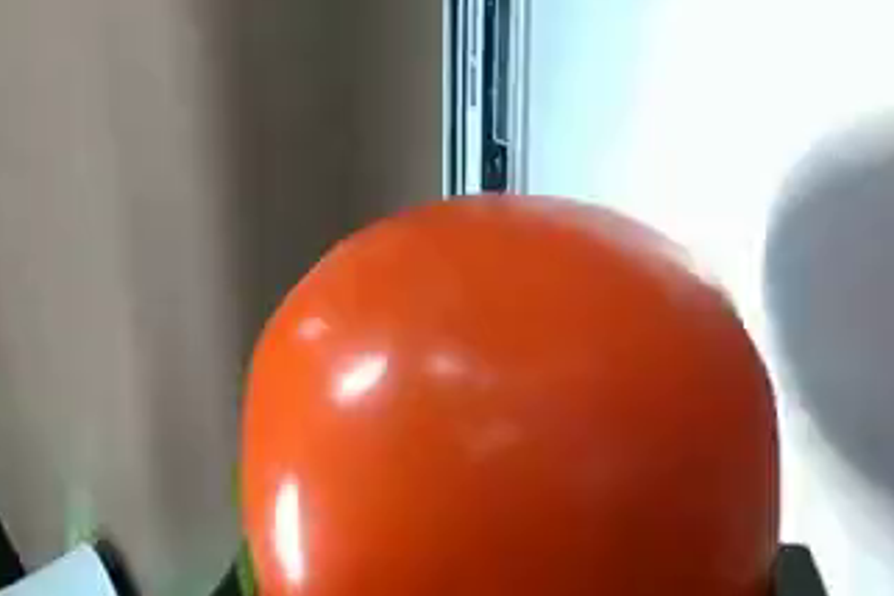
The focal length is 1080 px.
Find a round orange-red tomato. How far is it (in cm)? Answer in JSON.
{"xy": [511, 447], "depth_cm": 11.2}
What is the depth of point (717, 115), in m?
0.194
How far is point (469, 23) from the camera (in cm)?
27.0
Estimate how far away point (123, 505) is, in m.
0.727
